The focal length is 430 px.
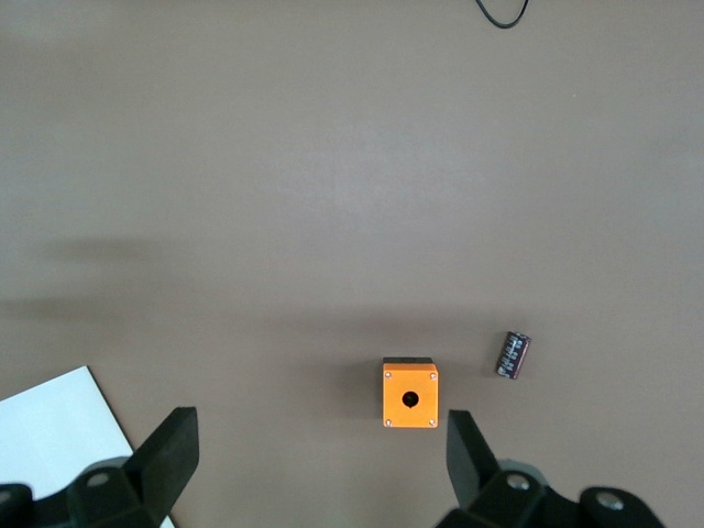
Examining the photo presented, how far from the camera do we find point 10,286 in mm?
653

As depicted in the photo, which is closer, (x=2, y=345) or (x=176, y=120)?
(x=176, y=120)

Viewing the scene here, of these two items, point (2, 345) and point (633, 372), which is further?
point (2, 345)

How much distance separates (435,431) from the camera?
0.629 metres

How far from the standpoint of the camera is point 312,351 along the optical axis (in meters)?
0.631

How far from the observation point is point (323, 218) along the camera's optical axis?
0.614 meters

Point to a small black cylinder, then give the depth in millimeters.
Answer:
[512, 354], 591 millimeters

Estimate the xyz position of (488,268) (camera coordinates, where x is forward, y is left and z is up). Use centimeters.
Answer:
(60.5, -19.1, -0.5)

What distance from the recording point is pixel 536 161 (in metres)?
0.589

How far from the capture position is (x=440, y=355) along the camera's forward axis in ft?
2.032

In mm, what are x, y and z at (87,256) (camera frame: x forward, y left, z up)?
(641, 406, 13)

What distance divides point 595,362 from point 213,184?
23.98 inches

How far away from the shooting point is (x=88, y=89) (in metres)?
0.621

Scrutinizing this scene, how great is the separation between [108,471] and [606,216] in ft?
2.108

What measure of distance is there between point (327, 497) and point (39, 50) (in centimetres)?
79.4

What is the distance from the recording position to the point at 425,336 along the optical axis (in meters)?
0.619

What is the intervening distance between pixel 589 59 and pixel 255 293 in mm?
568
